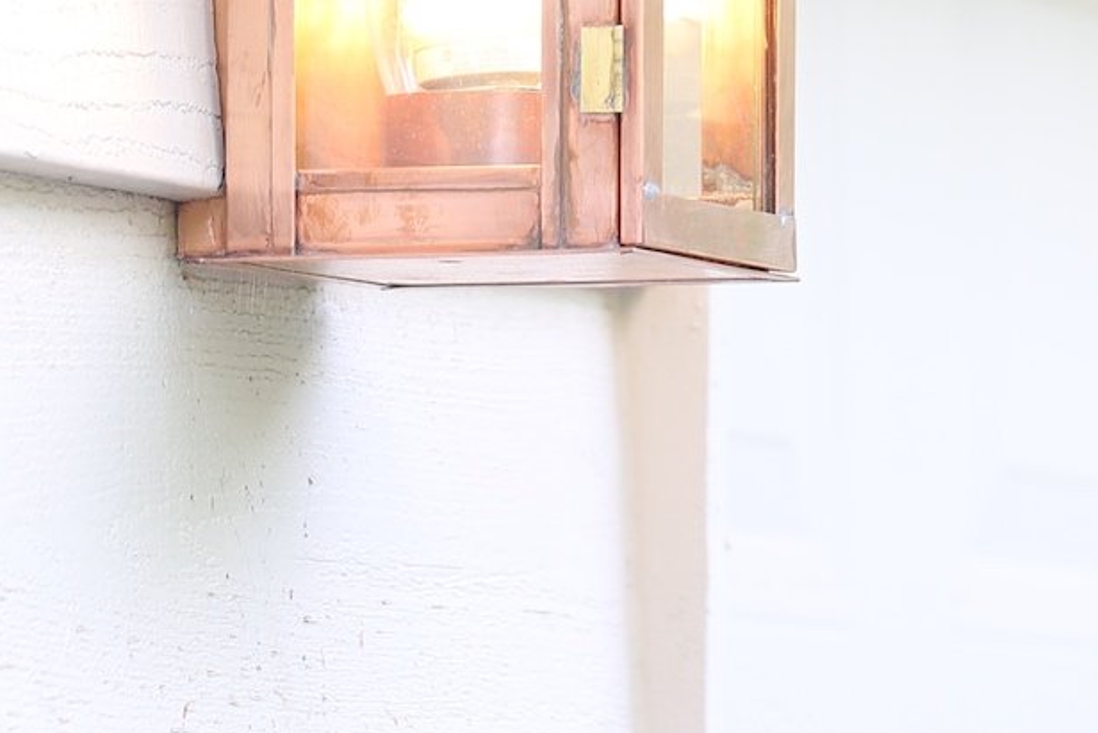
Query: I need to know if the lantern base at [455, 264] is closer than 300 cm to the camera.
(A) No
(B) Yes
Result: B
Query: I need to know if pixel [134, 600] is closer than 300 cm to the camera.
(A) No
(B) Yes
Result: B
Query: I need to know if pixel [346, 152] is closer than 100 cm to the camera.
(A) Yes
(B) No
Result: B
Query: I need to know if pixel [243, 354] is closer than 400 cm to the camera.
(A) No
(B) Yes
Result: B
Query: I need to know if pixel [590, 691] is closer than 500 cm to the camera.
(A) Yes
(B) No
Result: A
